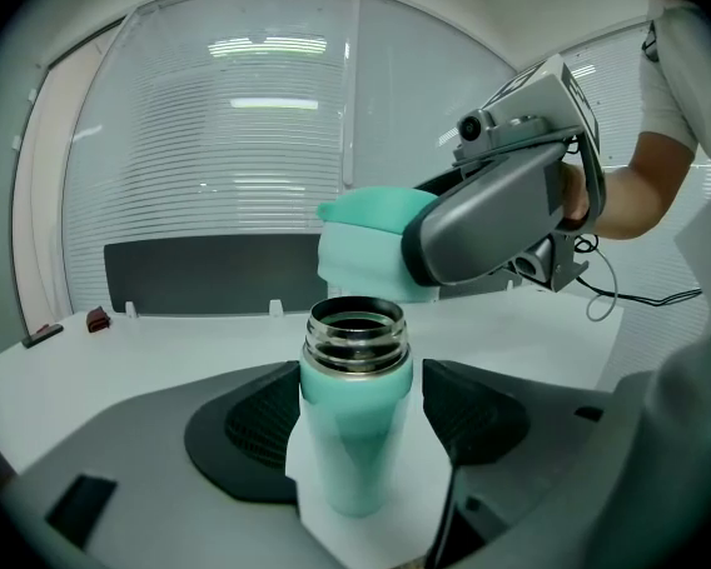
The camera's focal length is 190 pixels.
I'd like to know the distance between the point at 228,219 and the point at 483,303. Give it in cm. Just the number. 97.9
Check whether the point at 255,195 lies at a greater depth than the round mint-green lid. If something is missing from the image, reply "N/A". yes
Looking at this photo, would you say the point at 282,354 is nearer to the camera than the point at 368,377? no
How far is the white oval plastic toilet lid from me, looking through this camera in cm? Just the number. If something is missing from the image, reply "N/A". N/A
